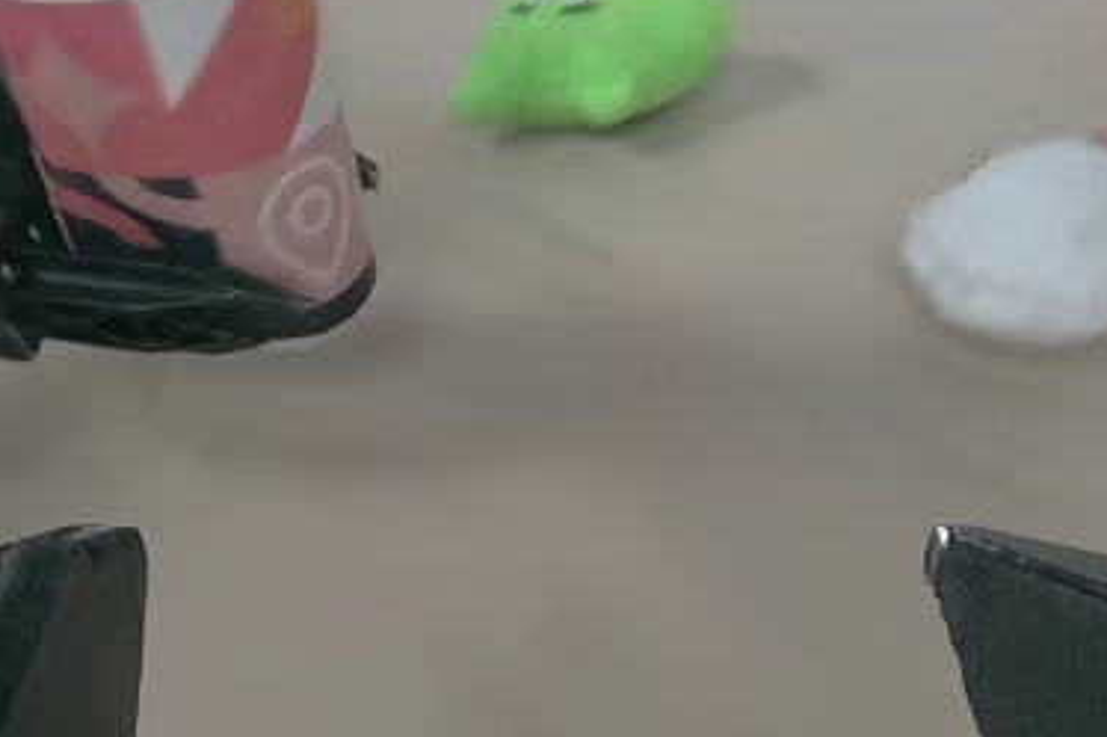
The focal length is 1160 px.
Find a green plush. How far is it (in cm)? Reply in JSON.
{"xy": [599, 45], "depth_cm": 43.2}
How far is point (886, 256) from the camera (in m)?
0.367
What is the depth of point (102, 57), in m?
0.238
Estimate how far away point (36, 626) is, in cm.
7.3
